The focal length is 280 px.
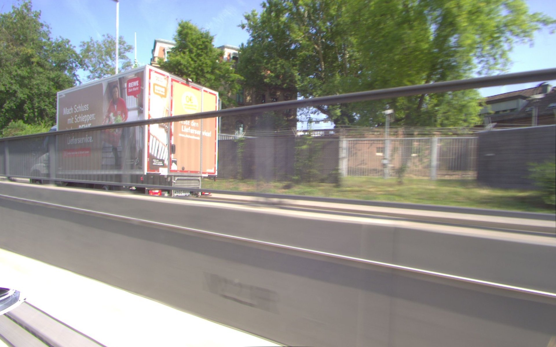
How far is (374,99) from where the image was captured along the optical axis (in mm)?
2272

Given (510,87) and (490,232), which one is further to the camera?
(490,232)

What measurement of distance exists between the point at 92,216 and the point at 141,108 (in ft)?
8.89

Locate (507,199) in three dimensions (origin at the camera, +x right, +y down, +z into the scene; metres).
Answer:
(6.53, 0.55, 8.12)

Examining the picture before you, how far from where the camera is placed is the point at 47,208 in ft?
16.7

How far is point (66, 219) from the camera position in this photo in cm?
469

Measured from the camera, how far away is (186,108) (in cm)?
635

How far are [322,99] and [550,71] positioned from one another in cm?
149

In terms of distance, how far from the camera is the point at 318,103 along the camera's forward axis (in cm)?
251

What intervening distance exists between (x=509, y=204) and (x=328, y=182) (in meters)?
5.63

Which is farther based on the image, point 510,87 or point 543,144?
point 543,144

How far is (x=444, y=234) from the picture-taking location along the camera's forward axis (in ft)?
16.3

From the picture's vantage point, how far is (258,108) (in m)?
2.81

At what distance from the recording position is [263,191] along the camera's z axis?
9.47 ft

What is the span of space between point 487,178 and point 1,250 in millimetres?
14289

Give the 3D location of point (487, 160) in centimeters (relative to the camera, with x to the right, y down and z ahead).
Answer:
(755, -65, 1026)

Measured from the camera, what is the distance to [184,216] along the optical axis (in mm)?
3175

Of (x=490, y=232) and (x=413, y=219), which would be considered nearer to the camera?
(x=490, y=232)

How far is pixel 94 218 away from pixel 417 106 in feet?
14.5

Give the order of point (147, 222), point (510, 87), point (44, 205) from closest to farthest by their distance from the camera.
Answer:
point (510, 87) → point (147, 222) → point (44, 205)

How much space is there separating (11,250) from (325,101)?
7.38m

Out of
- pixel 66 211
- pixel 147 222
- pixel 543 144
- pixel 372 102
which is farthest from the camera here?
pixel 543 144

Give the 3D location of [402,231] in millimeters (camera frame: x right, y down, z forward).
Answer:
(2289, 936, 5230)
